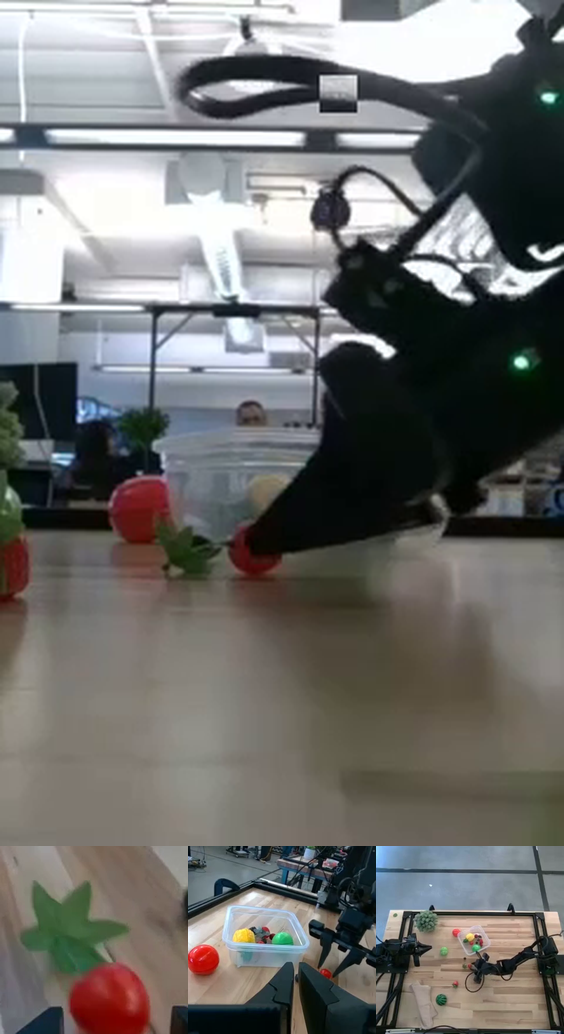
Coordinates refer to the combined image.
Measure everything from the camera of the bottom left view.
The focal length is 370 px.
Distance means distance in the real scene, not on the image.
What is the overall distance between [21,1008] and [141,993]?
0.042 metres

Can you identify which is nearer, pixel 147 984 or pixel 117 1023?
pixel 117 1023

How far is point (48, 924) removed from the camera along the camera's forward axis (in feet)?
0.484

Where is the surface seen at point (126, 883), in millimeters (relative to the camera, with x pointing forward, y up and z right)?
(163, 25, 14)

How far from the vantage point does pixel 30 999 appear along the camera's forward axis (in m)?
0.126

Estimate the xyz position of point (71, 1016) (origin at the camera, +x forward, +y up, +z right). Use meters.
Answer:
(0.121, -0.025, -0.008)

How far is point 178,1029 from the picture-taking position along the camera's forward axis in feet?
0.317

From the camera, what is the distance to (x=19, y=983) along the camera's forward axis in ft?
0.426

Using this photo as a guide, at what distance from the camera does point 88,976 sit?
11.1cm

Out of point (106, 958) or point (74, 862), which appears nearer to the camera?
point (106, 958)

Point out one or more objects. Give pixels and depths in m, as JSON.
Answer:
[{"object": "small red tomato", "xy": [109, 1003], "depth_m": 0.104}, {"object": "loose green leaf cap", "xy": [73, 930], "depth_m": 0.145}]

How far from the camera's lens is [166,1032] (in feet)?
0.384

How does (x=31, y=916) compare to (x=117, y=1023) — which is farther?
(x=31, y=916)

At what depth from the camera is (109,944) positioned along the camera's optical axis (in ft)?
0.461

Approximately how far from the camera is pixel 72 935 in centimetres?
14.3

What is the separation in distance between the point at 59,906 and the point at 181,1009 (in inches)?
2.82

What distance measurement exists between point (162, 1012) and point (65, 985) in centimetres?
3.4
